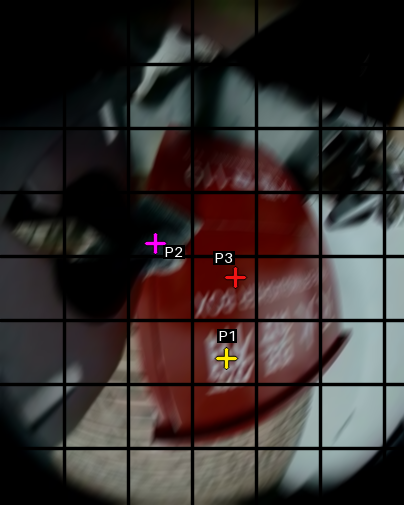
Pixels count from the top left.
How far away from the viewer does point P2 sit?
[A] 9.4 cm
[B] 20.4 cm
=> A
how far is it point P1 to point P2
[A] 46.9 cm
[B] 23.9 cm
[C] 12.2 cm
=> C
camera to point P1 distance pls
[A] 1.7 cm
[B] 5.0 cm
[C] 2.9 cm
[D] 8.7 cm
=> D
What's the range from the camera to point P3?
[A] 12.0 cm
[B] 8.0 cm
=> A
